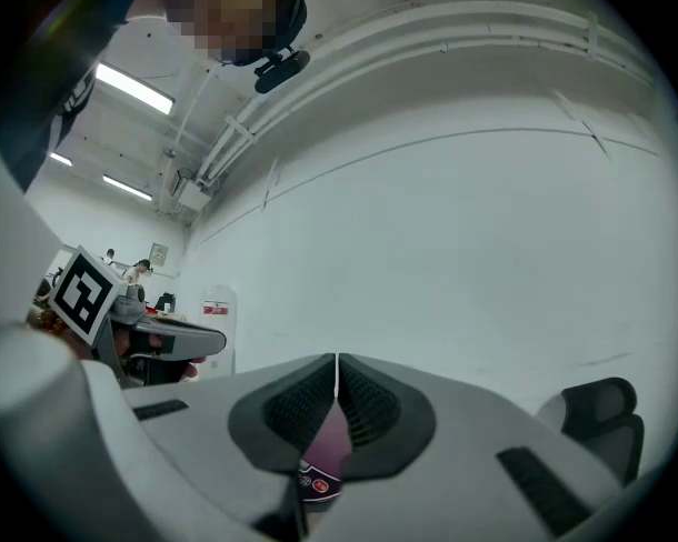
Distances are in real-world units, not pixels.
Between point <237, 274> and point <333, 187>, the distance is 1165 millimeters.
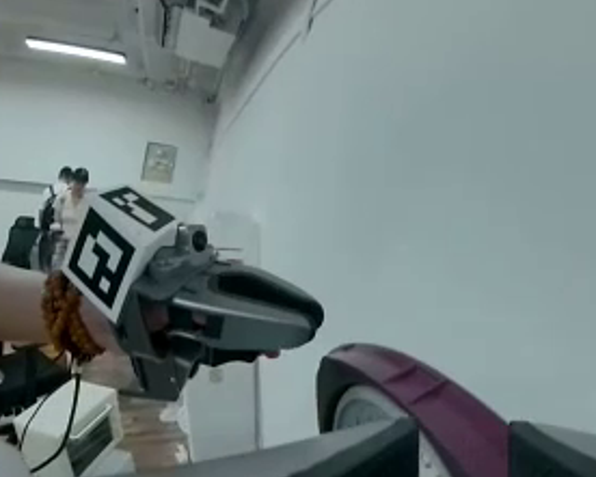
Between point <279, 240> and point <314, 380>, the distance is 524 millimeters.
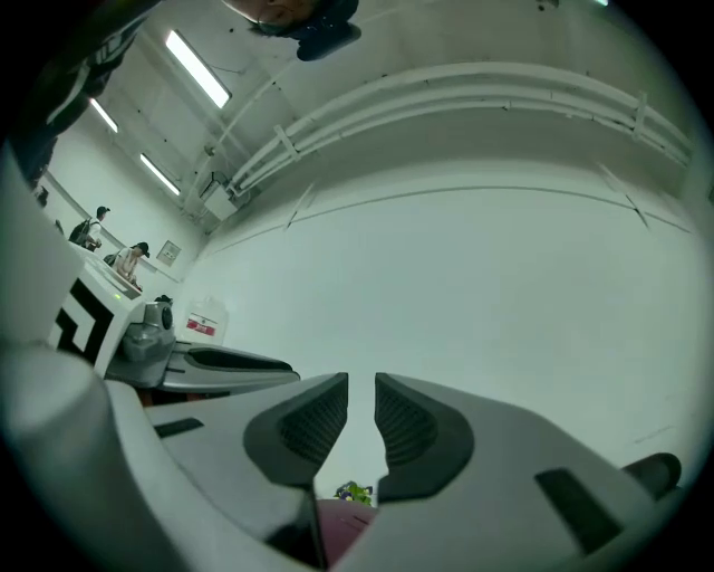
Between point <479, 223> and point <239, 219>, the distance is 3763 millimeters.
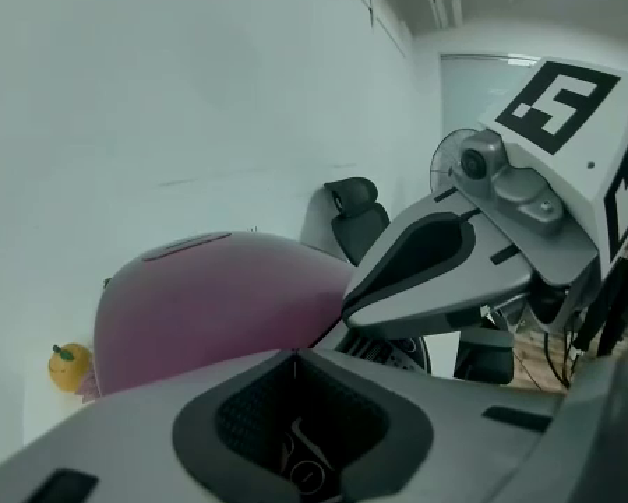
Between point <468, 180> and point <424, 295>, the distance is 74 millimeters.
